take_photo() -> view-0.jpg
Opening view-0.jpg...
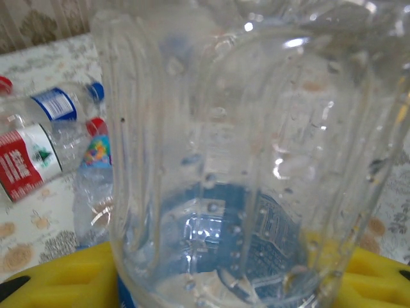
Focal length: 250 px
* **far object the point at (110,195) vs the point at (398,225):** the point at (398,225)
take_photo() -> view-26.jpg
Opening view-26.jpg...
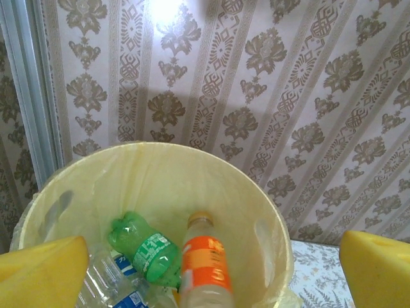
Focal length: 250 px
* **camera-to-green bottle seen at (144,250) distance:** 346mm
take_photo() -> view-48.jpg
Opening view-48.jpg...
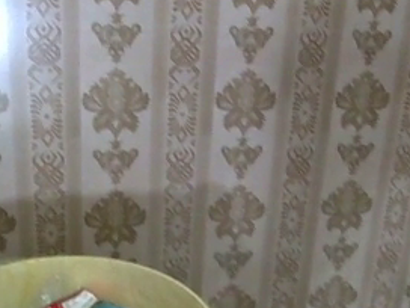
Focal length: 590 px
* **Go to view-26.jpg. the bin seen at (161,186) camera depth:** 398mm
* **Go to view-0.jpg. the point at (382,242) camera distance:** 357mm
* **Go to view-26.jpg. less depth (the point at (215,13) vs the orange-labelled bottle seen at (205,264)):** the orange-labelled bottle seen at (205,264)
